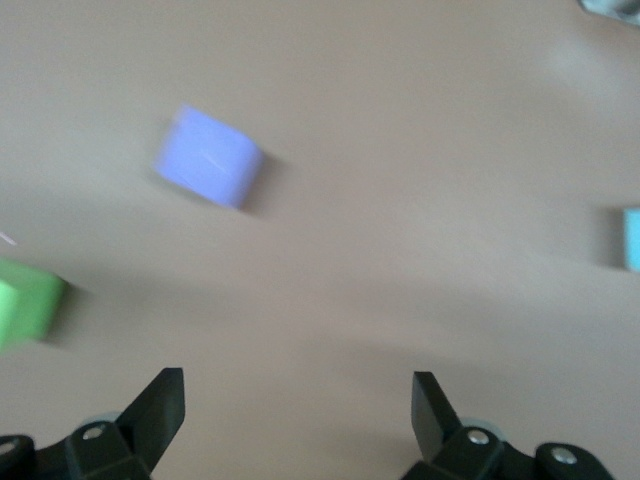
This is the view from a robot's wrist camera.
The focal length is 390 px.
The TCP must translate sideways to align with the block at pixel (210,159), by 79 mm to the left.
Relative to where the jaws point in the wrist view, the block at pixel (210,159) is 117 mm up.
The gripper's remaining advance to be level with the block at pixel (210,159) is 154 mm.
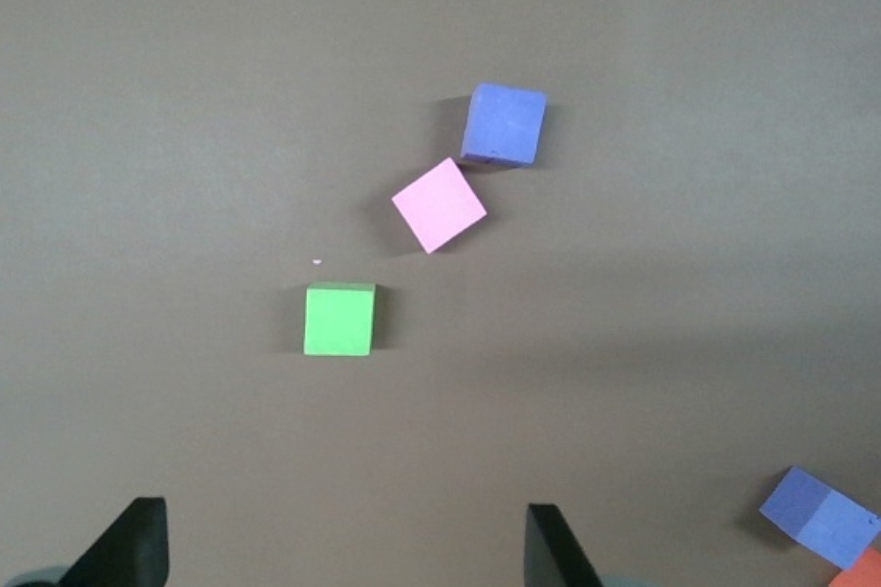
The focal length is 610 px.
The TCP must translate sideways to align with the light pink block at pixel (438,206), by 55 mm to the right.
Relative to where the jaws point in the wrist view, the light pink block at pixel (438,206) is 114 mm up.
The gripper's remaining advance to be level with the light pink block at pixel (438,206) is 377 mm.
